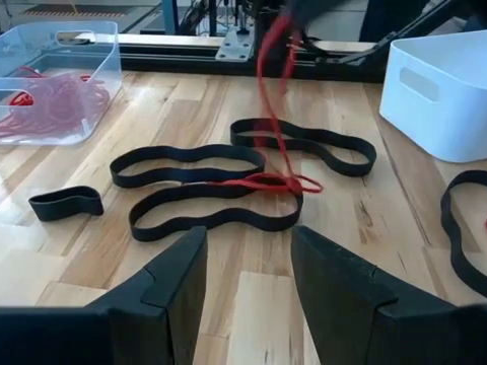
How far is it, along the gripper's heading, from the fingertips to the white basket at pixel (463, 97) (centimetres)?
~19.5 cm
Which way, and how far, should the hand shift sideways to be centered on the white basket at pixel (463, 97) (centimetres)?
right: 19.7 cm
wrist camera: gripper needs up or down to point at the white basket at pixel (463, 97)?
up
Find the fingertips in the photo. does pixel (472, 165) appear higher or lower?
higher
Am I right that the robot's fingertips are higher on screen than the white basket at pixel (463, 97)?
no
